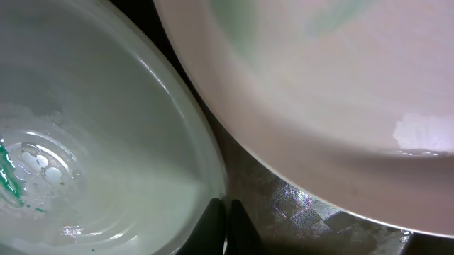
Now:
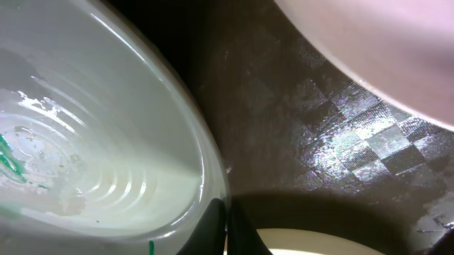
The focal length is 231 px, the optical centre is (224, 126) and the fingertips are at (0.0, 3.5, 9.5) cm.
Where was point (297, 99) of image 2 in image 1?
[253, 175]
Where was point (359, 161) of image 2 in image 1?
[307, 222]
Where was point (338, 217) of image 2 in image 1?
out of view
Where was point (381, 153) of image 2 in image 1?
[323, 216]
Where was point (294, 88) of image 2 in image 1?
[250, 168]
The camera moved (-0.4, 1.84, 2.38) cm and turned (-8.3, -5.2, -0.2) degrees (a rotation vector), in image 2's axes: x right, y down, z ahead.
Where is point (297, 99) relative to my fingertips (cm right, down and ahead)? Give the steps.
In image 1: (253, 175)
Lens distortion: small
With the camera's turn undone = (253, 175) rotated by (8.3, 5.2, 0.2) degrees = (274, 141)
Parallax in y = 141 - 99 = 42 px
Pixels from centre = 141 - 126 = 15 px
Depth = (focal length * move down - pixels from centre * move ahead) / parallax = (231 * 1.84 - 15 * 2.38) / 42 = (425.04 - 35.7) / 42 = 389.34 / 42 = 9.3 cm
Right of the camera = (x - centre x) * depth / focal length = (297 - 224) * 9.3 / 231 = 2.9 cm
Down from the camera = (y - centre y) * depth / focal length = (99 - 126) * 9.3 / 231 = -1.1 cm
Offset = (right, down, depth) - fingertips = (2.9, -1.1, 9.3) - (0.0, 3.5, 9.5) = (2.9, -4.6, -0.2) cm
If I closed now, would that point be between the fingertips? no
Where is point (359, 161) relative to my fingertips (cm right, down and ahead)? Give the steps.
In image 1: (307, 222)
Lens distortion: small
With the camera's turn undone = (307, 222) rotated by (8.3, 5.2, 0.2) degrees = (327, 188)
Parallax in x = 327 - 359 = -32 px
Pixels from centre = 327 - 224 = 103 px
Depth = (focal length * move right - pixels from centre * move ahead) / parallax = (231 * (-0.4) - 103 * 2.38) / (-32) = (-92.4 - 245.14) / (-32) = -337.54 / (-32) = 10.5 cm
Right of the camera = (x - centre x) * depth / focal length = (359 - 224) * 10.5 / 231 = 6.1 cm
Down from the camera = (y - centre y) * depth / focal length = (161 - 126) * 10.5 / 231 = 1.6 cm
Offset = (right, down, depth) - fingertips = (6.1, 1.6, 10.5) - (0.0, 3.5, 9.5) = (6.1, -1.9, 1.0) cm
If I closed now, would that point be between the fingertips? no
